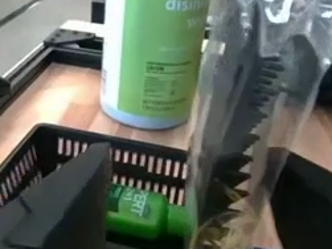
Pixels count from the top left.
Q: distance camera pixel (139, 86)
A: about 43 centimetres
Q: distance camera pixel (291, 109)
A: about 8 centimetres
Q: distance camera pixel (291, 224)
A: about 9 centimetres
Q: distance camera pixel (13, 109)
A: about 47 centimetres
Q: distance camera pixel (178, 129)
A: about 47 centimetres
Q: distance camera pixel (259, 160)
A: about 9 centimetres
